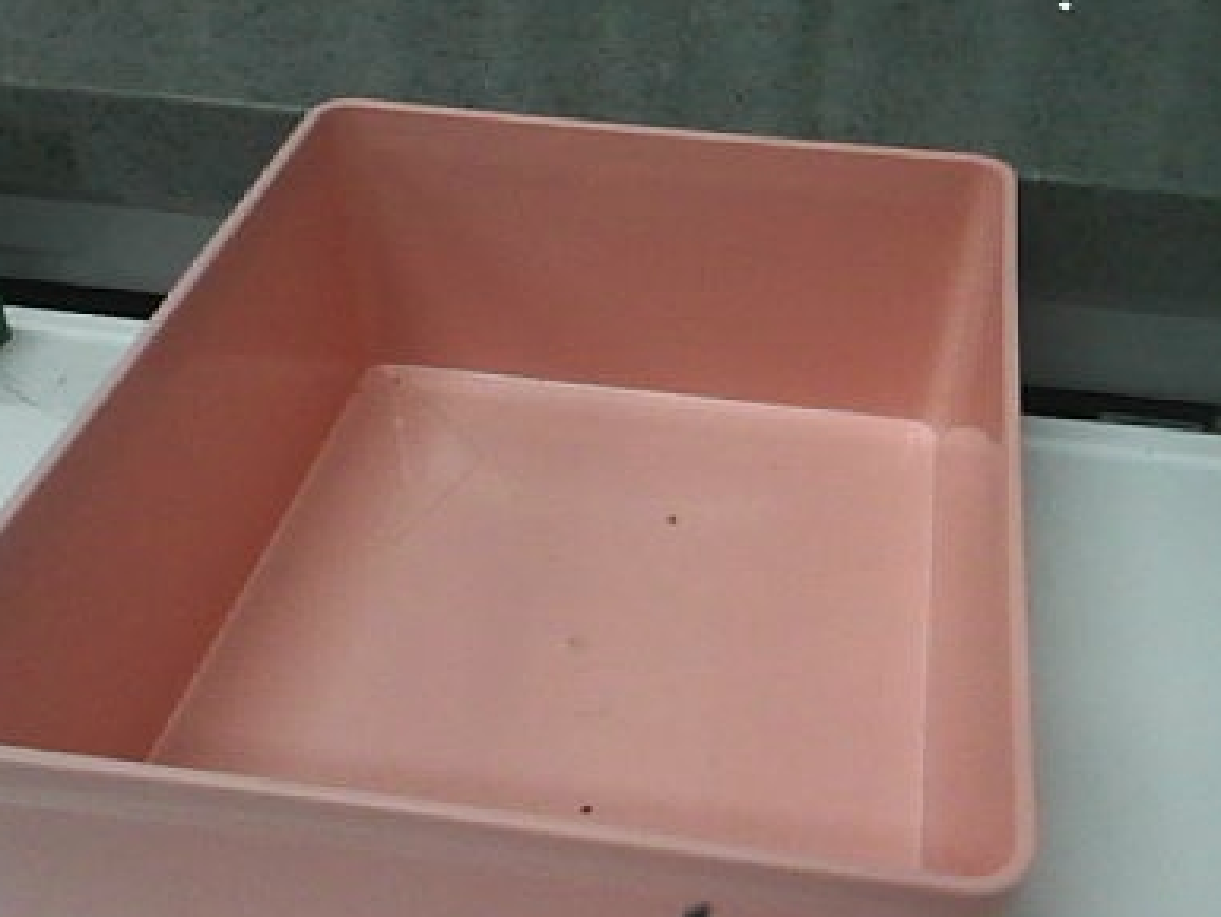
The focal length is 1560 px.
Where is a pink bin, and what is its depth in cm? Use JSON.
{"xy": [512, 579], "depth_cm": 50.7}
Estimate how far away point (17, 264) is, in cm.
62.5
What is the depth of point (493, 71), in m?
0.582
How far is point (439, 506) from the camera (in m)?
0.535
